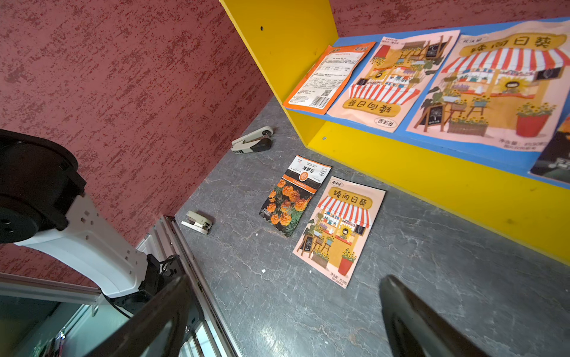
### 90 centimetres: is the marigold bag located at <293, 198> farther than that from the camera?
No.

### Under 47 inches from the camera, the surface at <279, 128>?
Yes.

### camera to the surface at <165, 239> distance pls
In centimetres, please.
62.6

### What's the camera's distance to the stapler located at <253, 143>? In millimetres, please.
615

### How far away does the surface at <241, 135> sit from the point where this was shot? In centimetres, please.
73.7

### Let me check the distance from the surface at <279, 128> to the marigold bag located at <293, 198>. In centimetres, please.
25.8

